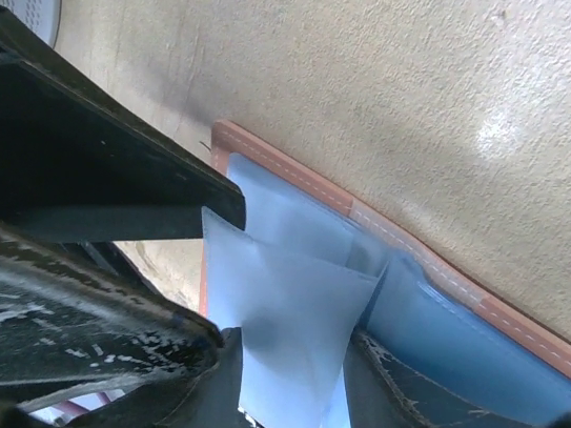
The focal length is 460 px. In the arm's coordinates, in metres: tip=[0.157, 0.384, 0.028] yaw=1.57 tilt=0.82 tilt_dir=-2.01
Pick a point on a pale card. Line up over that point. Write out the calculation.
Pale card: at (294, 305)
Spot straight below the gripper: (290, 339)
Error right in the image ≈ 0.008 m
Error up in the image ≈ 0.020 m
Image right, in the arm's axes = (cos(yaw), sin(yaw)) = (cos(1.57), sin(1.57)) = (0.001, 1.000)
Image up, in the arm's axes = (-sin(yaw), cos(yaw)) = (-1.000, 0.001)
Move = error right × image right + error up × image up = 0.008 × (0.001, 1.000) + 0.020 × (-1.000, 0.001) = (-0.020, 0.008) m
New position = tip + move = (0.157, 0.384) + (-0.020, 0.008) = (0.137, 0.392) m
Distance to move = √((-0.020)² + 0.008²) = 0.022 m
Already lined up (within 0.02 m)? 0.022 ≥ 0.02, so no
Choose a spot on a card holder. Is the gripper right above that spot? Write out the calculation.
Card holder: at (515, 317)
Spot straight below the gripper: (290, 339)
Error right in the image ≈ 0.059 m
Error up in the image ≈ 0.030 m
Image right, in the arm's axes = (cos(yaw), sin(yaw)) = (cos(1.57), sin(1.57)) = (0.001, 1.000)
Image up, in the arm's axes = (-sin(yaw), cos(yaw)) = (-1.000, 0.001)
Move = error right × image right + error up × image up = 0.059 × (0.001, 1.000) + 0.030 × (-1.000, 0.001) = (-0.030, 0.059) m
New position = tip + move = (0.157, 0.384) + (-0.030, 0.059) = (0.127, 0.443) m
Distance to move = √((-0.030)² + 0.059²) = 0.066 m
Lined up (within 0.02 m)? 0.066 ≥ 0.02, so no
